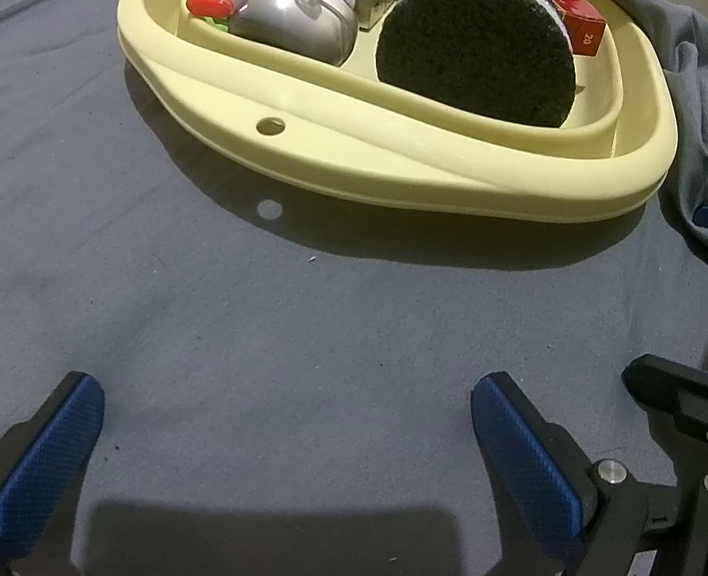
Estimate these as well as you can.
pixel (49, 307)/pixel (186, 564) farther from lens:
pixel (49, 307)
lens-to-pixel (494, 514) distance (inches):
4.1
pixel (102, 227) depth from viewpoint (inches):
5.1
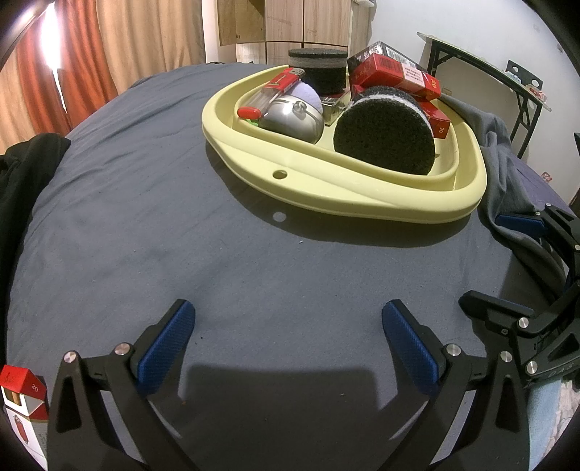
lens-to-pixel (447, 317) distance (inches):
4.2
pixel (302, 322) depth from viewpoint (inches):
4.3
